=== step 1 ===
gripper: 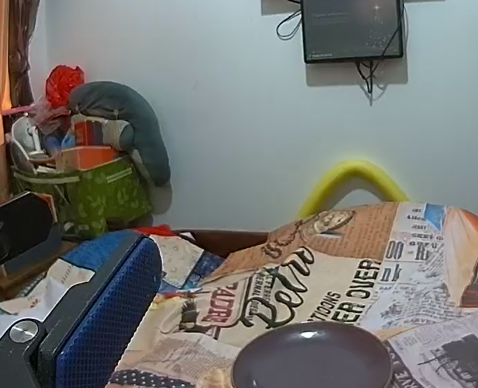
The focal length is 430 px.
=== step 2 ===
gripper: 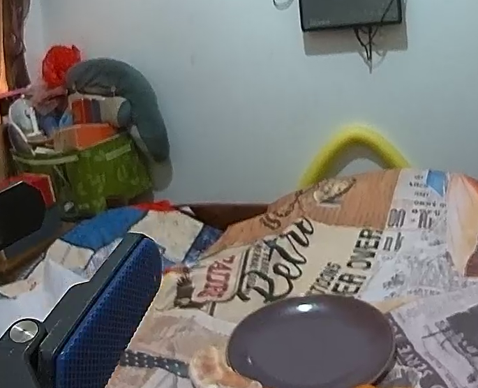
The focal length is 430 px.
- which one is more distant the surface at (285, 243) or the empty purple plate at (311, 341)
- The surface at (285, 243).
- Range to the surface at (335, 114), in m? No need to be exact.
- 1.7 m.
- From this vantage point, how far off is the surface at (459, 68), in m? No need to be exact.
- 1.4 m.
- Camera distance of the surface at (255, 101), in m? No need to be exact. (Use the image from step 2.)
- 1.8 m.
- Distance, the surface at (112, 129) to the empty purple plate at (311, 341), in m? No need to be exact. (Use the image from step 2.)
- 1.6 m.
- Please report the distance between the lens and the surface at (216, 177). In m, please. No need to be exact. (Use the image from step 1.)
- 2.0 m.
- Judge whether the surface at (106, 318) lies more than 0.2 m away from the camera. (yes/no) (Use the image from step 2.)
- No.
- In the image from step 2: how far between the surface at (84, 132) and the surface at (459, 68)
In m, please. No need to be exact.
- 1.6 m.
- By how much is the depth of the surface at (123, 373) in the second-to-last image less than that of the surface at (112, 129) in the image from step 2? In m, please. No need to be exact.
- 1.4 m.
